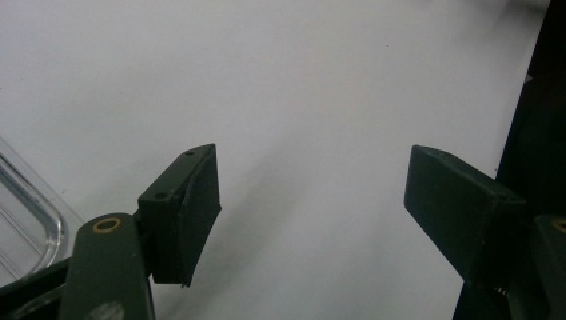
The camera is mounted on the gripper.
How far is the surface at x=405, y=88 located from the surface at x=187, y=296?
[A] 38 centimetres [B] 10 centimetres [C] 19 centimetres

C

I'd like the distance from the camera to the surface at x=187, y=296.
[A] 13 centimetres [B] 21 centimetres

A

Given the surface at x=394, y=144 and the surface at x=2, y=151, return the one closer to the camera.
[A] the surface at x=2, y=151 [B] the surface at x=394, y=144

A

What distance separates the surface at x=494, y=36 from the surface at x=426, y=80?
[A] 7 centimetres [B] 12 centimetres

B

